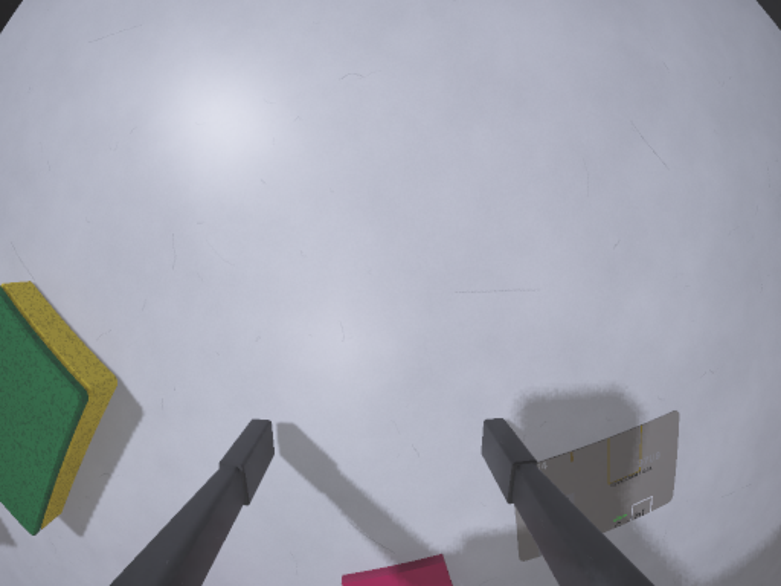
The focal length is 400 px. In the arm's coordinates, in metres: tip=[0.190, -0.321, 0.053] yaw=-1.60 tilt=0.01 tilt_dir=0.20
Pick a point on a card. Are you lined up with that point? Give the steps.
Card: pixel (613, 476)
Going straight down, the gripper lands at: (377, 426)
Gap right in the image ~ 0.104 m
Gap up in the image ~ -0.033 m
Image right, in the arm's axes = (cos(yaw), sin(yaw)) = (cos(-1.60), sin(-1.60)) = (-0.029, -1.000)
Image up, in the arm's axes = (-sin(yaw), cos(yaw)) = (1.000, -0.029)
Move = gap right * image right + gap up * image up = 0.104 * (-0.029, -1.000) + (-0.033) * (1.000, -0.029) = (-0.036, -0.103) m
New position = tip + move = (0.190, -0.321) + (-0.036, -0.103) = (0.154, -0.424) m
Length of the move = sqrt((-0.036)**2 + (-0.103)**2) = 0.109 m
Lined up (within 0.02 m)? 0.109 >= 0.02, so no
